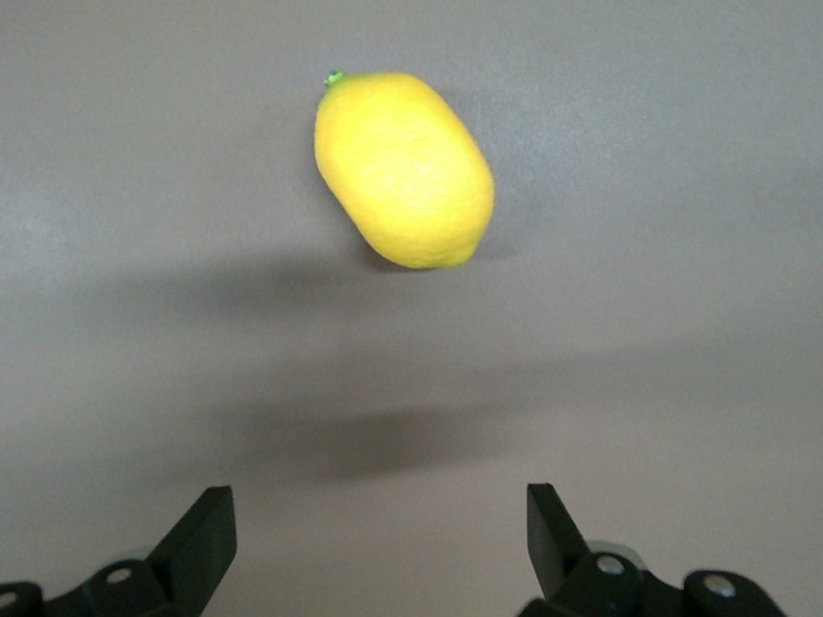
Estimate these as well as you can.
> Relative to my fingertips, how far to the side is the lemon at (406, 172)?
right by 0.8 centimeters
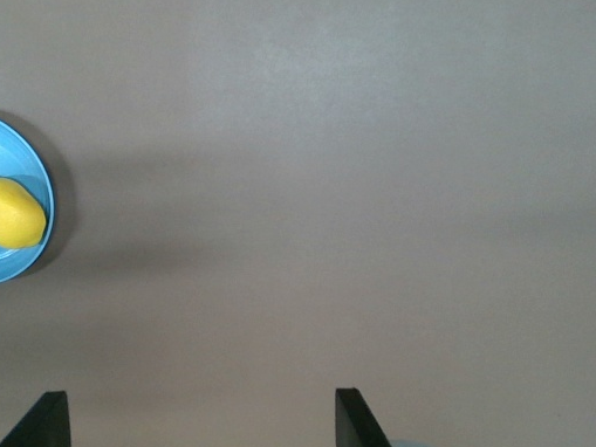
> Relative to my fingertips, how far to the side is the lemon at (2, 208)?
left by 21.8 centimeters
